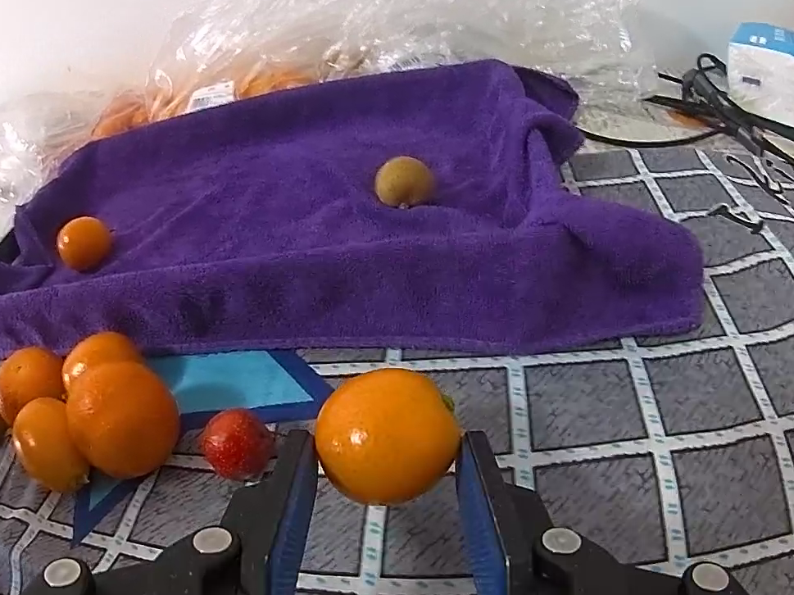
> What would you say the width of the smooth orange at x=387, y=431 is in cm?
approx. 3.1 cm
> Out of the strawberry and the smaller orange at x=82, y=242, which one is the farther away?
the smaller orange
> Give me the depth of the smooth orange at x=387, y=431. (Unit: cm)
approx. 10.5 cm
